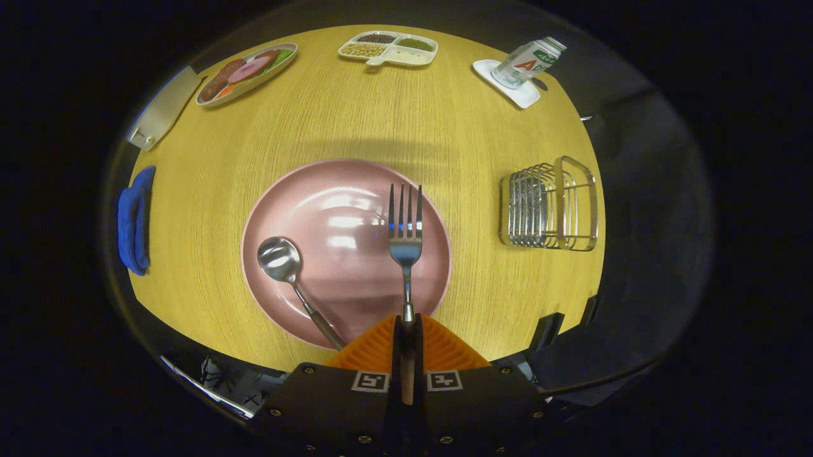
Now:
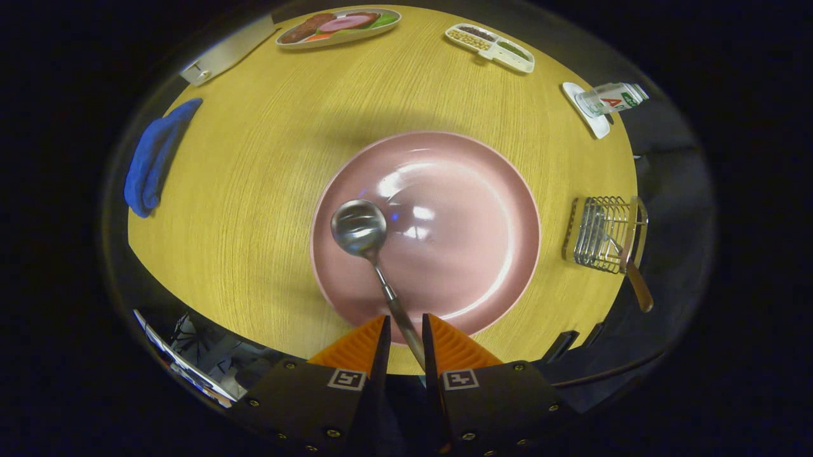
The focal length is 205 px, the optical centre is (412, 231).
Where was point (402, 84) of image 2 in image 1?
[296, 120]
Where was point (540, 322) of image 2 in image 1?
[503, 312]
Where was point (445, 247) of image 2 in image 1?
[360, 258]
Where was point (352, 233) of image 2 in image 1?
[272, 265]
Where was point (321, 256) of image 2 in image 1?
[258, 286]
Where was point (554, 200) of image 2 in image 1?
[472, 187]
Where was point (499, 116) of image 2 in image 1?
[391, 121]
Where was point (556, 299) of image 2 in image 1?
[514, 286]
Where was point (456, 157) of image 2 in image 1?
[340, 177]
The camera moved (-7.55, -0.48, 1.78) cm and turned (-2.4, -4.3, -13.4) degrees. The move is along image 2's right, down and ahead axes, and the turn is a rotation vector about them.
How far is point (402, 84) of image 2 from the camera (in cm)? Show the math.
In image 1: (296, 120)
Lens distortion: too large to triangulate
Depth ~ 16.4 cm
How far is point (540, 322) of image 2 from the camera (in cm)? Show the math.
In image 1: (503, 312)
Lens distortion: too large to triangulate
Depth ~ 23.1 cm
